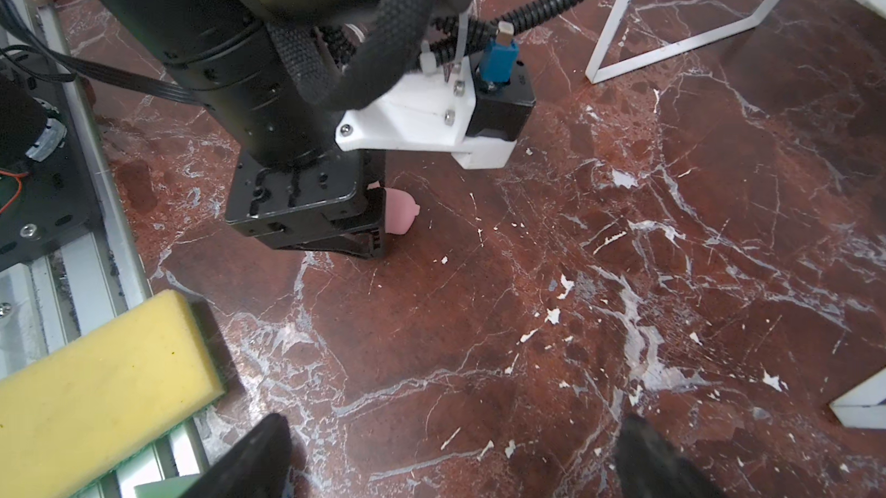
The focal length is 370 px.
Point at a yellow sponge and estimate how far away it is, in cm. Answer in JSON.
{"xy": [48, 429], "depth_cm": 19.6}
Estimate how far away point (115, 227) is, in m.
0.274
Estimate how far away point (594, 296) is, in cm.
26.0
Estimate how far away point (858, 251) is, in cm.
27.8
